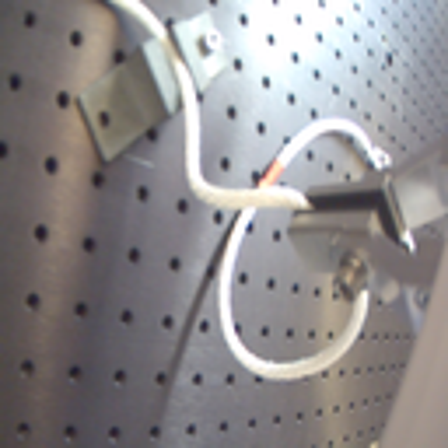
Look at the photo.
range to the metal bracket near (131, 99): 18 centimetres
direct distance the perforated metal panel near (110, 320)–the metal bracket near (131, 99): 9 centimetres
